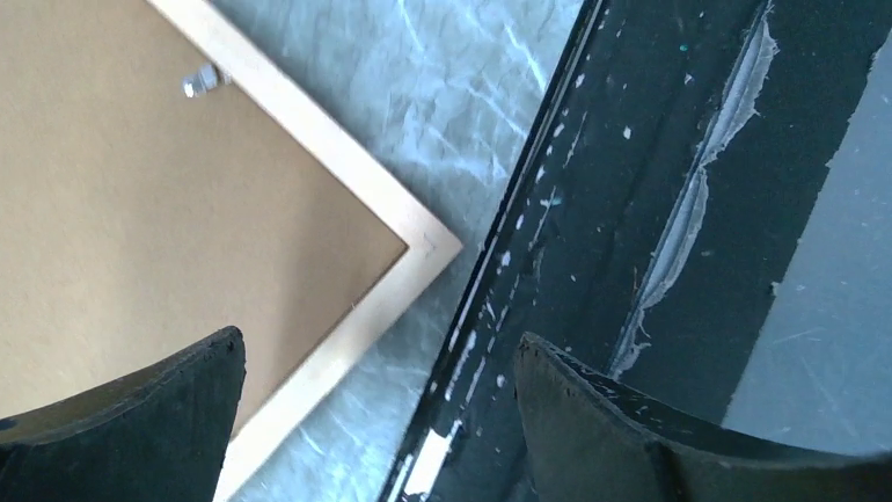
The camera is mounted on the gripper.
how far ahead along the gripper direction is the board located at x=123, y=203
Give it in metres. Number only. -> 0.067
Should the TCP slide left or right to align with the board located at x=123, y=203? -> left
